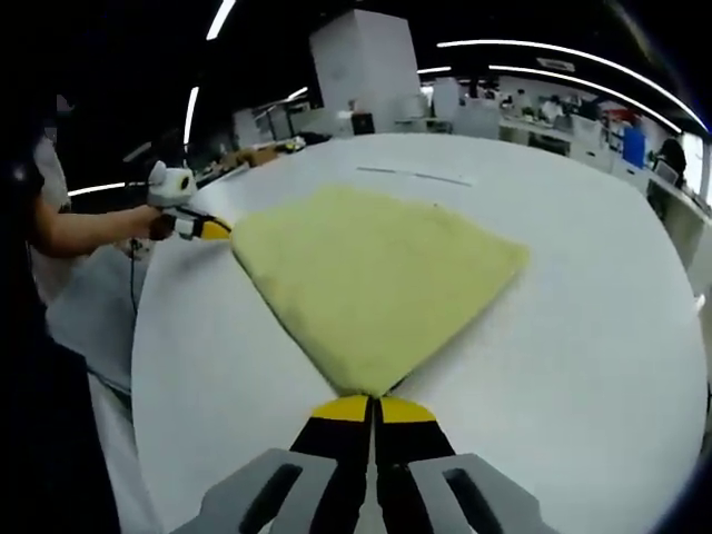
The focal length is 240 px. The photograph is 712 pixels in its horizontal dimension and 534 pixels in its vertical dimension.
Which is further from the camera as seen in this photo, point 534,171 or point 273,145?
point 273,145

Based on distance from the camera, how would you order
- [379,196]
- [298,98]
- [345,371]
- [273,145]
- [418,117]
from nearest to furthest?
[345,371]
[379,196]
[273,145]
[418,117]
[298,98]

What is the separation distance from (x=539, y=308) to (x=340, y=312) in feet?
0.504

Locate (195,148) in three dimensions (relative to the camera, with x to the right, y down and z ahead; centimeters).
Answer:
(-399.0, -316.8, 365.1)

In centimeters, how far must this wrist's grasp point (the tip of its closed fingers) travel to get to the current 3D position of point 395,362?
1.3

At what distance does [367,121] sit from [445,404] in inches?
121.12

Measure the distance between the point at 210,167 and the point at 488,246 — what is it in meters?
5.888

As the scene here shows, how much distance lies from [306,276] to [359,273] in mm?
51

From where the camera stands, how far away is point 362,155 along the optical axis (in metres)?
0.667

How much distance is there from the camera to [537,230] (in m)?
0.223

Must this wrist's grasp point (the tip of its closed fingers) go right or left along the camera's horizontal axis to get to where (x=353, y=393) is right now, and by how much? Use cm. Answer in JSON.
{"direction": "left", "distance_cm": 2.0}

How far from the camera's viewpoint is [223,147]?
4.132 metres

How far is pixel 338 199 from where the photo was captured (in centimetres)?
36.0

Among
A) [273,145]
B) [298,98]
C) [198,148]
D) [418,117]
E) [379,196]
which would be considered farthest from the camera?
[298,98]

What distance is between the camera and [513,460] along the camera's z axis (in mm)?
81

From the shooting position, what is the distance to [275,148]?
1147 mm

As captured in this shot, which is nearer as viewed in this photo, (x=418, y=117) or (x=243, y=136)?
(x=418, y=117)

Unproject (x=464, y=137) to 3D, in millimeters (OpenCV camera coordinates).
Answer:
(391, -605, 767)

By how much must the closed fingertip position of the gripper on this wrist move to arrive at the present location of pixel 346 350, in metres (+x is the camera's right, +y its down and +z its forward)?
(-0.025, -0.015, 0.015)

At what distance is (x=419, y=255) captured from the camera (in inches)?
8.05

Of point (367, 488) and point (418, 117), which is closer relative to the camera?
point (367, 488)

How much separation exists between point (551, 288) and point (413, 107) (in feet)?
8.956

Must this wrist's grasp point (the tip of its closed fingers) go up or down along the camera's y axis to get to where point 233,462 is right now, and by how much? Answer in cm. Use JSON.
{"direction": "down", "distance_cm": 5.8}

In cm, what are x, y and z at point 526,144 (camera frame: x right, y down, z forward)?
(288.4, -258.2, 300.3)

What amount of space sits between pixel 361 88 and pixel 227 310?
3.148m

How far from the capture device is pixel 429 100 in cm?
195.9

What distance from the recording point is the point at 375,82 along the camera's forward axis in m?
2.059
